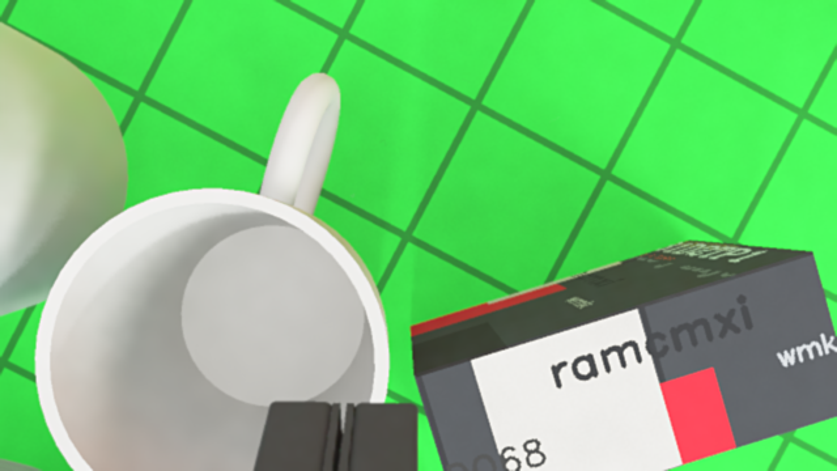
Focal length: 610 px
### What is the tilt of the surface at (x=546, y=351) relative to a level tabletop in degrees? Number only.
0

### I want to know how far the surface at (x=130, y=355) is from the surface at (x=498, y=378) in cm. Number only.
11.8

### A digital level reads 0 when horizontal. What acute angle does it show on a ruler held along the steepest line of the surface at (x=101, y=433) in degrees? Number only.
88

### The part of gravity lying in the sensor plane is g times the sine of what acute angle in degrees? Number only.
3

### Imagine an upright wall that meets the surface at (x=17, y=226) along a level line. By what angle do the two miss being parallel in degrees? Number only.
1

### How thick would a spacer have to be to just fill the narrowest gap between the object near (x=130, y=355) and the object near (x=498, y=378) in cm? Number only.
0.7

